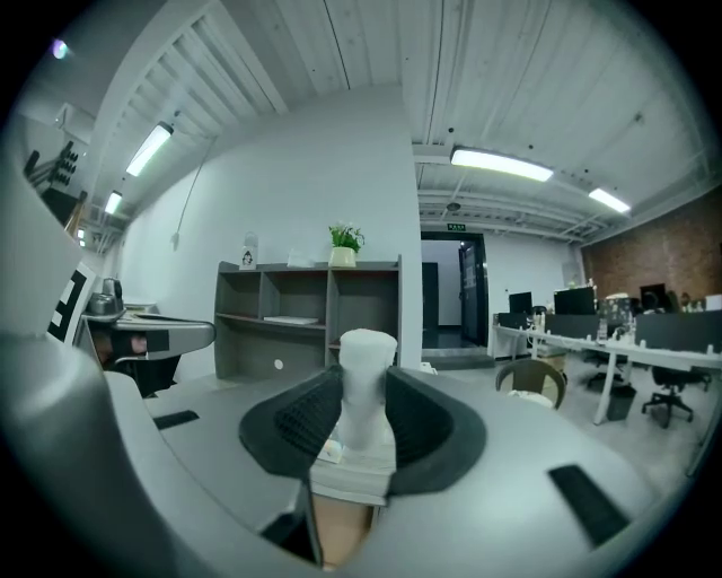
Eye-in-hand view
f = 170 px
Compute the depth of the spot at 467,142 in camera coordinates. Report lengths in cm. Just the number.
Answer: 129.8
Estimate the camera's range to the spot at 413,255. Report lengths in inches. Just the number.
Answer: 26.5
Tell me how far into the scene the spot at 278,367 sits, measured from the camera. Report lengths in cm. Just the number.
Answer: 70.8
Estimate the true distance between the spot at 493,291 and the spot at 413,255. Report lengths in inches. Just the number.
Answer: 117.5
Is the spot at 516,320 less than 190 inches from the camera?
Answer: yes
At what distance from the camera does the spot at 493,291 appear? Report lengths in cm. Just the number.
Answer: 272.3
